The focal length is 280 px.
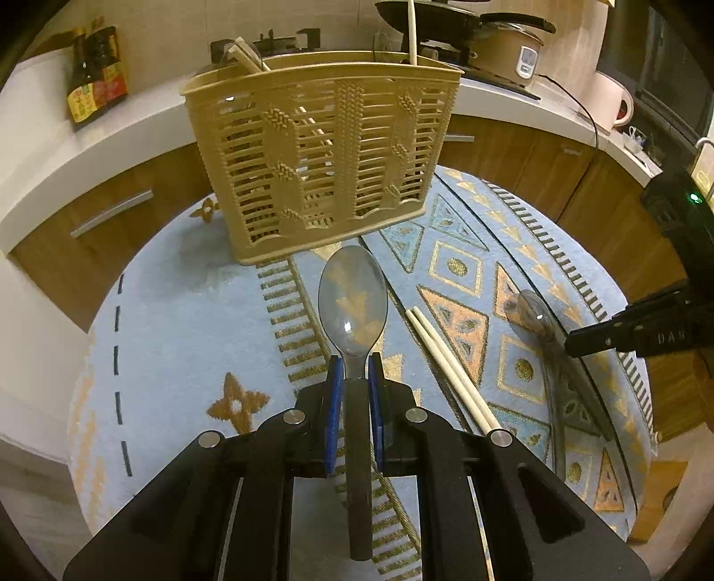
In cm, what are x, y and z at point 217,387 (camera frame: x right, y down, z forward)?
(-9.3, 6.0, 15.9)

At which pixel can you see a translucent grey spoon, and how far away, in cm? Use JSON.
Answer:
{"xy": [352, 304], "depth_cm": 12.9}

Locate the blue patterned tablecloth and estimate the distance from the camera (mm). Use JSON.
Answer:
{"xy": [178, 322], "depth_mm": 182}

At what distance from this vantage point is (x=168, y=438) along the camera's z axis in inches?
5.29

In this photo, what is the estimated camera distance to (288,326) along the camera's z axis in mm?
187

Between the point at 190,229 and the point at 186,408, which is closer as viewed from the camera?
the point at 186,408

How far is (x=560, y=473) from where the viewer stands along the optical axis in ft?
0.422

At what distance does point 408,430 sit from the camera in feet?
0.248

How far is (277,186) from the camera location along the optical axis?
0.167 metres

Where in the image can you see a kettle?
(612, 98)

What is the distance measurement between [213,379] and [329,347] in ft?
0.272

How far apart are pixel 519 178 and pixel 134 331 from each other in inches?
29.39

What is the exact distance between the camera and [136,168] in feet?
0.682

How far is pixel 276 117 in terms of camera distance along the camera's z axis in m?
0.126

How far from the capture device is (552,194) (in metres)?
0.631

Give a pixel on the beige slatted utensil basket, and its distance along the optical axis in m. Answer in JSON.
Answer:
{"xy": [321, 151], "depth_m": 0.158}

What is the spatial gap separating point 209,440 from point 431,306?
0.174 m

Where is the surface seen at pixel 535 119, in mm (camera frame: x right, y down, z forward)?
(349, -346, 371)

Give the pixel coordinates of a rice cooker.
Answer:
(512, 48)

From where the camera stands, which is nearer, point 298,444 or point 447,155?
point 298,444

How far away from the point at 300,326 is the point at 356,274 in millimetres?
74

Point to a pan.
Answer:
[428, 14]

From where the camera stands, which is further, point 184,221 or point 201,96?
point 184,221
